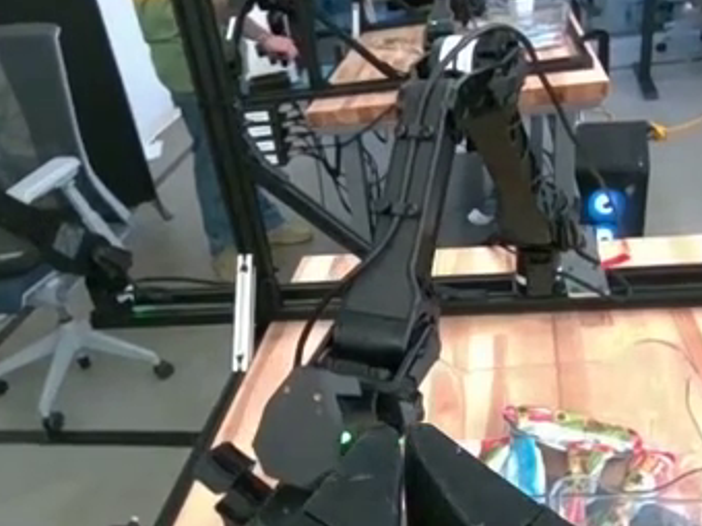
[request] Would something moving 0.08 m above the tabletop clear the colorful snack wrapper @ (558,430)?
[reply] Yes
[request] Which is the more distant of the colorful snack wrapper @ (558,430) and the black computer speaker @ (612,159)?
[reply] black computer speaker
